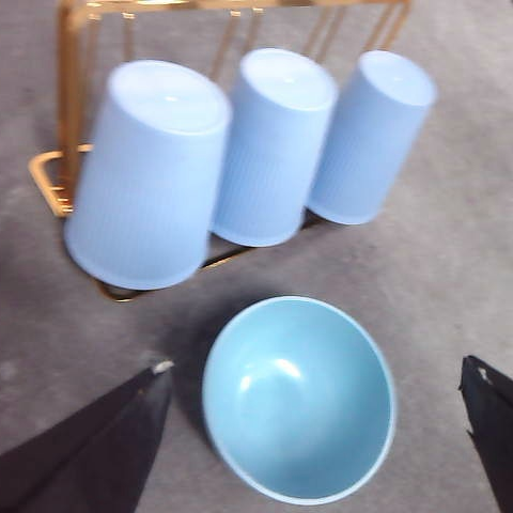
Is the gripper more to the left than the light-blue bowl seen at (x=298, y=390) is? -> nope
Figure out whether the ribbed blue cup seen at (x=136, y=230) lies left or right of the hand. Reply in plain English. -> Horizontally, the ribbed blue cup seen at (x=136, y=230) is offset from the gripper to the left.
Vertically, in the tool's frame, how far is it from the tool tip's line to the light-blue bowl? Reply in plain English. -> In tool coordinates, the vertical delta from the gripper's pointing axis to the light-blue bowl is 13.2 cm down.
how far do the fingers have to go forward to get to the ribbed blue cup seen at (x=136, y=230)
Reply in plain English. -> The forward offset of the ribbed blue cup seen at (x=136, y=230) from the gripper's fingertips along the gripper's pointing direction is 14.4 cm.
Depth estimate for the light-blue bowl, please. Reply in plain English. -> Looking through the camera, the light-blue bowl is about 33.3 cm away.
